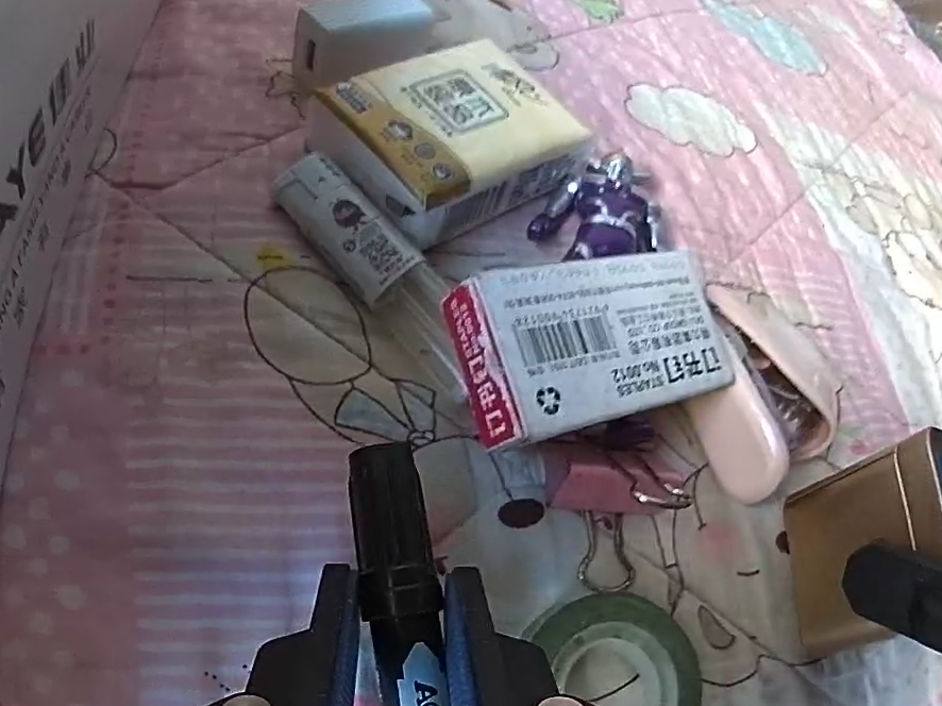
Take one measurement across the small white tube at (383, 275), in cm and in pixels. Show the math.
Physical span ≈ 2.0 cm
Edge pixels: (359, 297), (416, 248)
Span in the image = √((416 − 359)² + (297 − 248)²) = 75 px
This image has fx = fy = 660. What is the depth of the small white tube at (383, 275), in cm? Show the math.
Depth = focal length × physical span ÷ span in the image = 660 × 2.0 ÷ 75 = 17.6 cm
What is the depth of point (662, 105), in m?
0.245
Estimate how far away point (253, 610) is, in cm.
13.2
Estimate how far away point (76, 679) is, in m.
0.118
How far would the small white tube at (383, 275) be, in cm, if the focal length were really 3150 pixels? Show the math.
Depth = focal length × physical span ÷ span in the image = 3150 × 2.0 ÷ 75 = 84.0 cm
